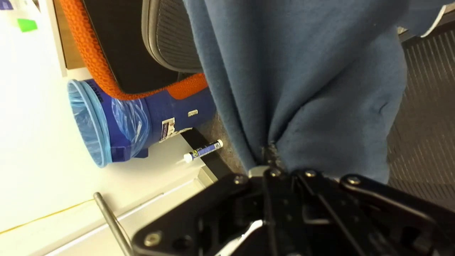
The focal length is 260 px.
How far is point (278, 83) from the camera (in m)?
0.155
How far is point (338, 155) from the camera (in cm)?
14.3
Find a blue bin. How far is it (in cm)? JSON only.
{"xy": [156, 117], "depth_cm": 148.1}
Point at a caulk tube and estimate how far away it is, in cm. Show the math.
Pixel: (204, 150)
Opposite edges: (184, 159), (222, 142)
Size in pixels = sqrt((222 - 184)^2 + (159 - 142)^2) = 42 px
Real size ≈ 29.9 cm
Depth = focal length * real size / size in pixels = 260 * 29.9 / 42 = 185.1 cm
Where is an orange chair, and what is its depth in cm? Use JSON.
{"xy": [83, 43], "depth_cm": 67.1}
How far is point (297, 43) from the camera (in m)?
0.145
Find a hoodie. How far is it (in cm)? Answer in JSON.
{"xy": [302, 89], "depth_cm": 14.2}
